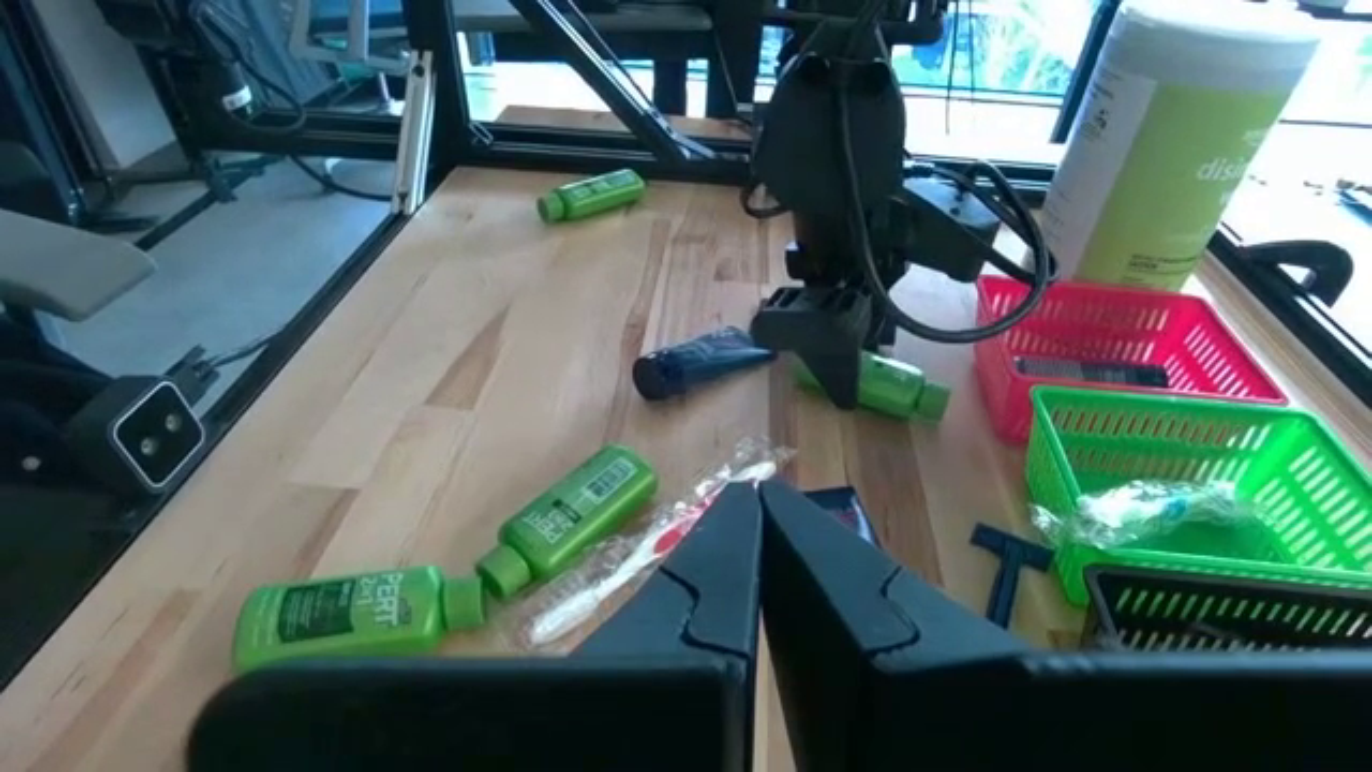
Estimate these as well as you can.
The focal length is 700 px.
How wide must the gripper open to fit around the green bottle at [584, 507] (mm)? No need to be exact. -> 35mm
how far away is the green bottle at [584, 507] from the camera in this shot
(Unit: mm) No need to be exact. -> 339mm
What is the maximum extent of the green bottle at [584, 507] (mm)? No need to be exact. -> 98mm
At what distance from the camera does the green basket at [1111, 438] appear (mm)? No need to be exact. -> 386mm
